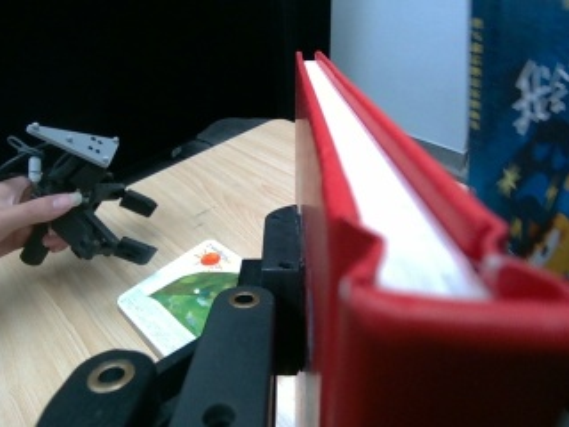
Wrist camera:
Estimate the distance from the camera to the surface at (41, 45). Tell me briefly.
Somewhere near 115 centimeters.
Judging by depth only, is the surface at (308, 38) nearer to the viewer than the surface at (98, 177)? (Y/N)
N
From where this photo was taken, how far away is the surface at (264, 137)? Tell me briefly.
69 centimeters.
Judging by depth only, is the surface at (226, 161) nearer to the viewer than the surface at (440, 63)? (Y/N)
Y
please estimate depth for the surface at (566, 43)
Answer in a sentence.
The camera is 19 centimeters from the surface at (566, 43).
